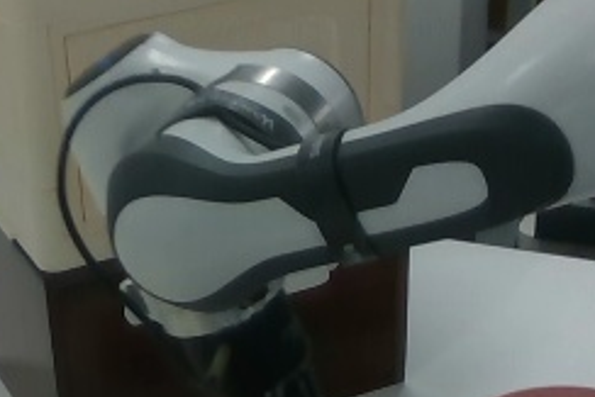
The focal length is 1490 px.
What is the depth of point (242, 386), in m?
0.957
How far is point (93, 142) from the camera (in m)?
0.890
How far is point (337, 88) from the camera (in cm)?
84.8
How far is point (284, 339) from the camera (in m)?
0.952
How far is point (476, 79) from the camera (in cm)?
70.1
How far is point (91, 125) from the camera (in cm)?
88.4
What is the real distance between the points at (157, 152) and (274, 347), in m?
0.206
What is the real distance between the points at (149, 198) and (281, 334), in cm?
20.3
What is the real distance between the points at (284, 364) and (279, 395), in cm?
3.0
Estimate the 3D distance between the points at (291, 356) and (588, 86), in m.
0.321
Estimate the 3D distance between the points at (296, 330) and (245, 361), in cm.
4.3
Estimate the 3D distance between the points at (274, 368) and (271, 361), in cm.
0.5
